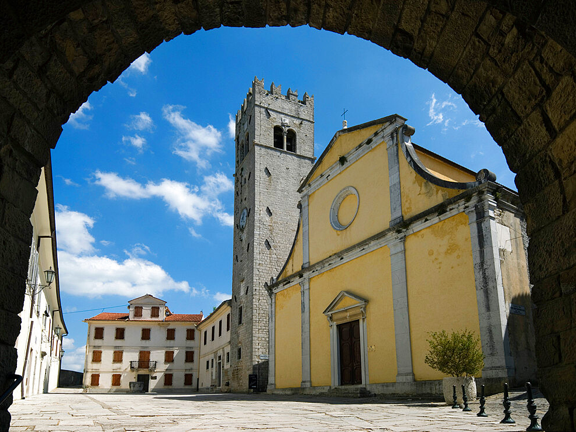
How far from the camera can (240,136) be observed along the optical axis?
3096 cm

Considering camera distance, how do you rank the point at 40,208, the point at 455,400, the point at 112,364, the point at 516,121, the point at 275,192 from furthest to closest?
the point at 112,364 > the point at 275,192 > the point at 40,208 > the point at 455,400 > the point at 516,121

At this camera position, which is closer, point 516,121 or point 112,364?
point 516,121

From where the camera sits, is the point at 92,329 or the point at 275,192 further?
the point at 92,329

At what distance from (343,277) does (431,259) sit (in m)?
4.04

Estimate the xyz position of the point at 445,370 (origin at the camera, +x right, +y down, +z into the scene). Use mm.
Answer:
(3085, 3017, 9205)

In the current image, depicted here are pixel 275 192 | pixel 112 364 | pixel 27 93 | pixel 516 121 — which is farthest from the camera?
pixel 112 364

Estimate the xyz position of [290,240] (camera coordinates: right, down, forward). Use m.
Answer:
(0.17, 1.40, 26.73)

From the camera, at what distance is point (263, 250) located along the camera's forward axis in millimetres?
25574

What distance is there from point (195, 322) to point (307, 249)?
27274mm

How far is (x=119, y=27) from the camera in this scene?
10.7 ft

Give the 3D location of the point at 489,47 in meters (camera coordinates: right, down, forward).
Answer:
(1.48, -1.23, 3.45)

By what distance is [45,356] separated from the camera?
24788 millimetres

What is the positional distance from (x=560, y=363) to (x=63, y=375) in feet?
175

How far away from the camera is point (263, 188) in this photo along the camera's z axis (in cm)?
2665

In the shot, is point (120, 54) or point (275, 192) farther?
point (275, 192)

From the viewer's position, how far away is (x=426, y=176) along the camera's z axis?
12.8m

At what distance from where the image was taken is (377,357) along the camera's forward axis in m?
13.4

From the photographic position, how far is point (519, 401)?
318 inches

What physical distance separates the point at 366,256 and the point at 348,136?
15.6 ft

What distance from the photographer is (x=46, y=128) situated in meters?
3.23

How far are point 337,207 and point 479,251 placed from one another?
6.80 meters

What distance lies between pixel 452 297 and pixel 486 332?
1.32m
